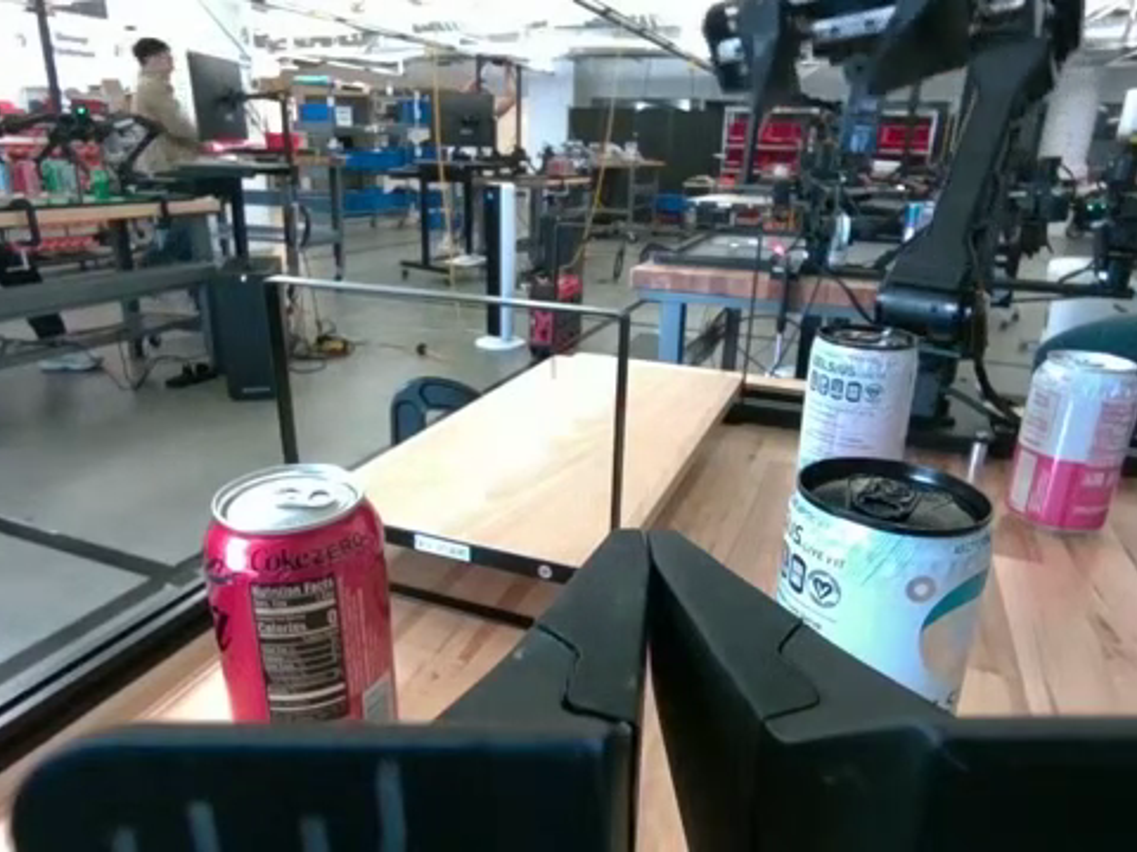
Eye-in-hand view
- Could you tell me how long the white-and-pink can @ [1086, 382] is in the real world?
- roughly 5.0in
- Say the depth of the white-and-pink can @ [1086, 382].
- roughly 20.3in
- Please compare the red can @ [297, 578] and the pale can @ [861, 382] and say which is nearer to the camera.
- the red can
